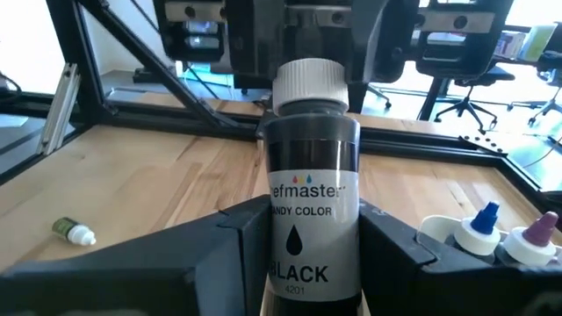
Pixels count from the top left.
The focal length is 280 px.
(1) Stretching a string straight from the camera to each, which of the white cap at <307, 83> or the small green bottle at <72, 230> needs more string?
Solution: the small green bottle
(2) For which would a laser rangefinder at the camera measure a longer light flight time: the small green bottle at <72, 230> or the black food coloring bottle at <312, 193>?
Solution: the small green bottle
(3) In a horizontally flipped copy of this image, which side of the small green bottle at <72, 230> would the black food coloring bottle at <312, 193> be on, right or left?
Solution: left
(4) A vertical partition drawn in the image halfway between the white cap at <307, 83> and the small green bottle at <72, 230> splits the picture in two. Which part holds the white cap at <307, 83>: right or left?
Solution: right
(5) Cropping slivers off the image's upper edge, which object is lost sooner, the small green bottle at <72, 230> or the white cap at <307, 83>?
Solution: the white cap
